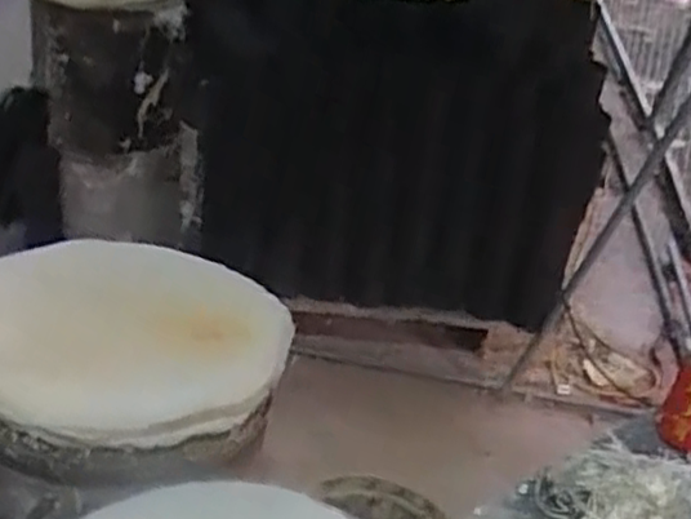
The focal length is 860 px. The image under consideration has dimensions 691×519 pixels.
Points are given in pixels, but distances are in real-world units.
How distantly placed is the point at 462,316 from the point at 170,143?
3.288 feet

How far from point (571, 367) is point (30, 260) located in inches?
62.21

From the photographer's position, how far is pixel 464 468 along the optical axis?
84.73 inches

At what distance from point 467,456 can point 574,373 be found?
15.64 inches

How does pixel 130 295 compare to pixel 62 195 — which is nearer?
pixel 130 295

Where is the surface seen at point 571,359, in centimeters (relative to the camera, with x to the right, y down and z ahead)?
(61.4, 27.1, 235.2)

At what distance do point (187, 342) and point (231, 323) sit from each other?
6.1 centimetres

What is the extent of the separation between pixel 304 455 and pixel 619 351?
102.0 centimetres

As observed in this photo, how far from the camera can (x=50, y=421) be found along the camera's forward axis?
0.89 m

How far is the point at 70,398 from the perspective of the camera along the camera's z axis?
92.9 cm

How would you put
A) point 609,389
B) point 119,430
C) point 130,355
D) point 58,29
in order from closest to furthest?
point 119,430 → point 130,355 → point 609,389 → point 58,29

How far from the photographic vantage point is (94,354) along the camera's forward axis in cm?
103.1

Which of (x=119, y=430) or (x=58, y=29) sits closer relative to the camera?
(x=119, y=430)

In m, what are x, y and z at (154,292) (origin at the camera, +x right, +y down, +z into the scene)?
(-0.268, 0.046, 1.200)

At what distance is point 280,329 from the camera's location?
42.84 inches

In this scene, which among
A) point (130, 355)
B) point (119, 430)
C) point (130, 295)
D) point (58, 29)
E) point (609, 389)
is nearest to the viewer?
point (119, 430)

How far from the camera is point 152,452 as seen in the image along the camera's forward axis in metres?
0.96

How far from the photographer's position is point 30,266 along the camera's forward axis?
3.984 feet

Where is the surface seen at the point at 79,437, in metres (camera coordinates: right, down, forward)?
(-0.278, 0.185, 0.895)

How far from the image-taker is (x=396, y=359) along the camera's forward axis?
92.07 inches

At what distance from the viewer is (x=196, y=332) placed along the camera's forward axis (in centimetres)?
111.6

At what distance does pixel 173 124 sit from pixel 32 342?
181.3 centimetres

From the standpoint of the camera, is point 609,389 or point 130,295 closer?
point 130,295
